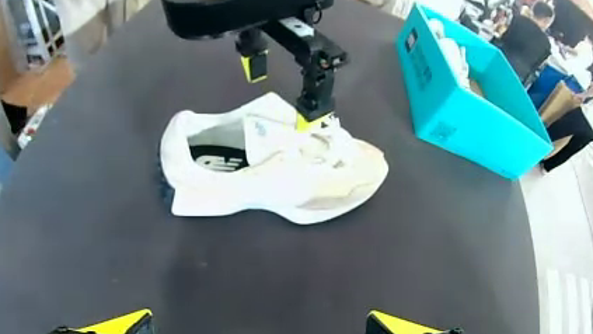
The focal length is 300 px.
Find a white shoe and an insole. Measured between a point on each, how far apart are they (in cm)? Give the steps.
White shoe: at (323, 166), depth ≈ 30.9 cm
Insole: at (220, 159), depth ≈ 34.5 cm
Offset in the image plane ≈ 11.5 cm
Depth offset = 34.5 - 30.9 = 3.6 cm
Total distance = √(offset in the image plane² + depth offset²) = √(11.5² + 3.6²) = 12.1 cm
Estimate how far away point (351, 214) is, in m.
0.386
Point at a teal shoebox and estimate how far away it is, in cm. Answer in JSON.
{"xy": [498, 131], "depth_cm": 39.2}
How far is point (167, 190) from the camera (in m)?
0.365
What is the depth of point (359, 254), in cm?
36.2
